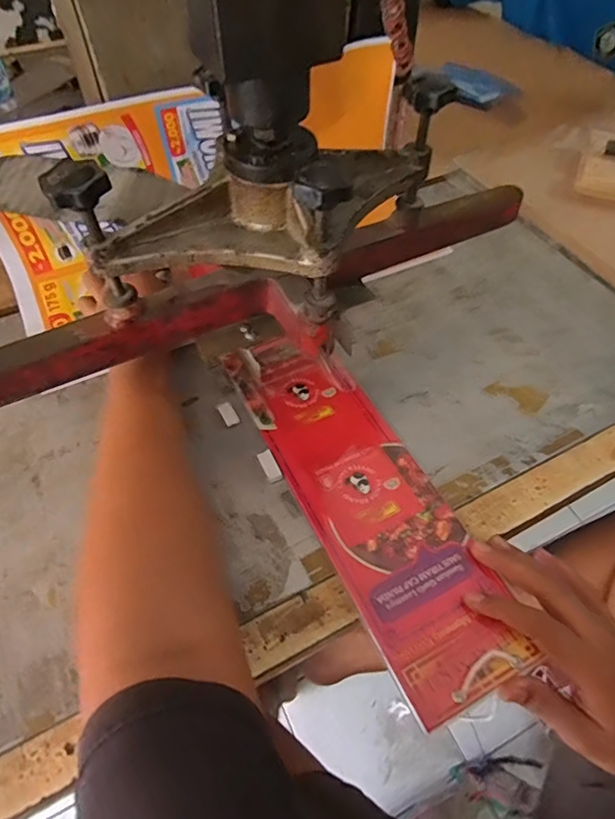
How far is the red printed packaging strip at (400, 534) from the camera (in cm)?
41.6
